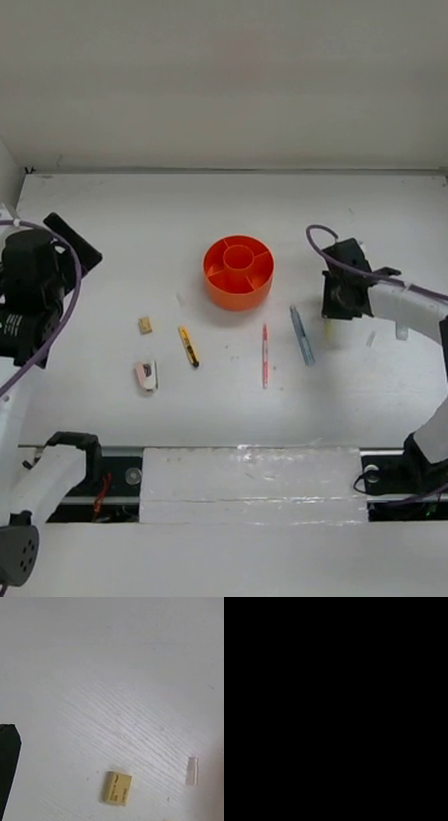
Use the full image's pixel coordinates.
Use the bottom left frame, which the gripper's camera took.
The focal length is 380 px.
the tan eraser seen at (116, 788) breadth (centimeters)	2.8
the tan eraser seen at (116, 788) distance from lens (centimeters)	40.0
